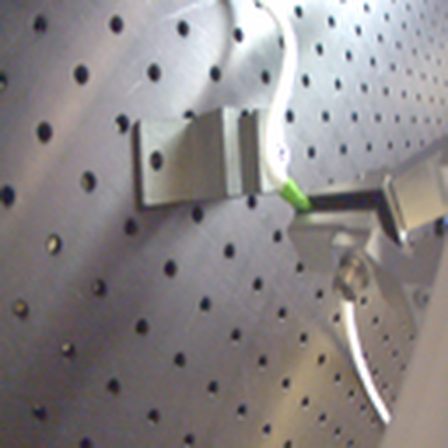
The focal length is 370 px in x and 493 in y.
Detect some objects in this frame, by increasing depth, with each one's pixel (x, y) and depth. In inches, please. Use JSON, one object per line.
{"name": "metal angle bracket", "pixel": [215, 155], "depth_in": 6.3}
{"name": "white cable", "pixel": [362, 369], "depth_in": 10.4}

